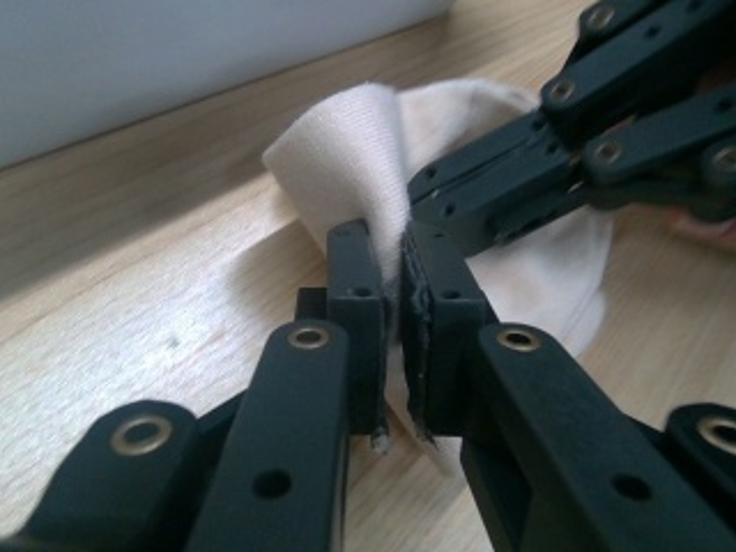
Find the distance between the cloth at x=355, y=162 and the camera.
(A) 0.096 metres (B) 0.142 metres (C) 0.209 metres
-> A
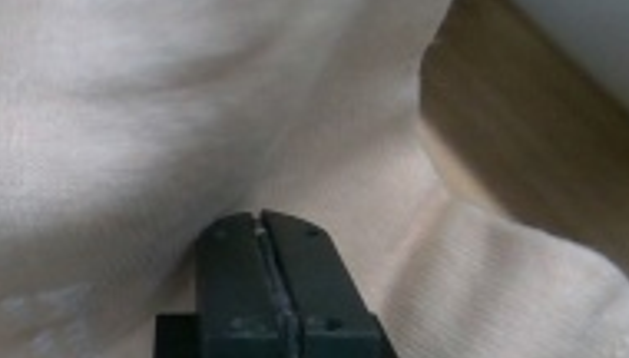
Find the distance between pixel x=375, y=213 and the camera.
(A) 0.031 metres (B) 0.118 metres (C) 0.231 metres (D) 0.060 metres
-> B
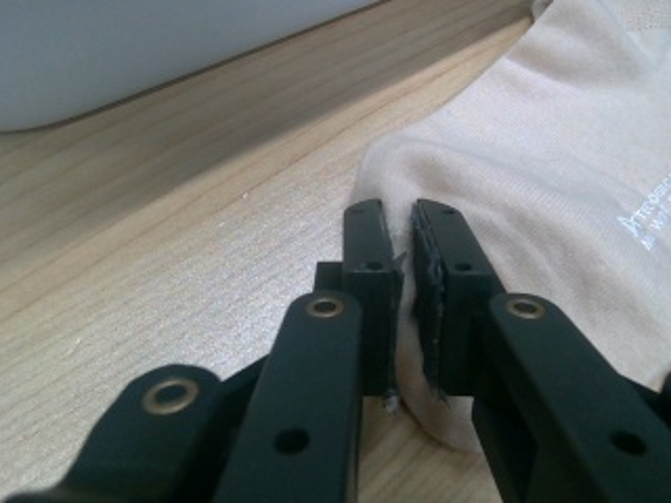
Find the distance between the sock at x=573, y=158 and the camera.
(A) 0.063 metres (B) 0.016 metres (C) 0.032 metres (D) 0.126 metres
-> D
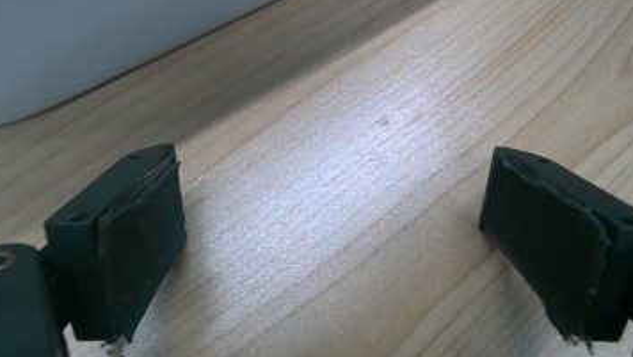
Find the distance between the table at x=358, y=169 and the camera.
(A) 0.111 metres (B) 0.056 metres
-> A
